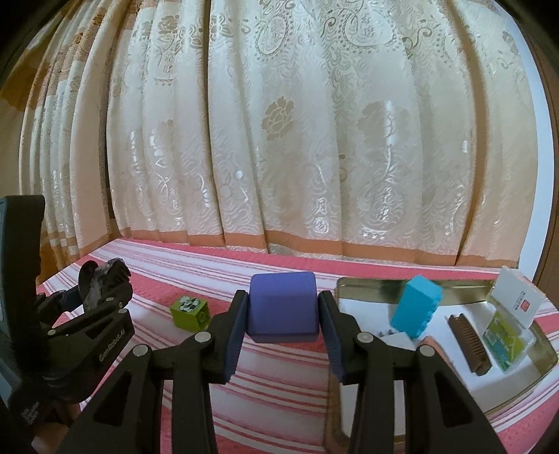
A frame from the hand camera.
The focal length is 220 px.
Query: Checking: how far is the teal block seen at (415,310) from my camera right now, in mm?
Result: 194 mm or so.
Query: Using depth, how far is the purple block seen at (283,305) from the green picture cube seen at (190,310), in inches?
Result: 6.3 in
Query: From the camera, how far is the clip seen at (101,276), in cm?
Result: The depth is 14.4 cm.
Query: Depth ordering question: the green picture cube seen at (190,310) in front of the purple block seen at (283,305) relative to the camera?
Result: No
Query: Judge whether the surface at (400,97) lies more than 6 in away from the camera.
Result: Yes
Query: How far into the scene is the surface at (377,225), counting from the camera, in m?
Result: Depth: 0.374 m.
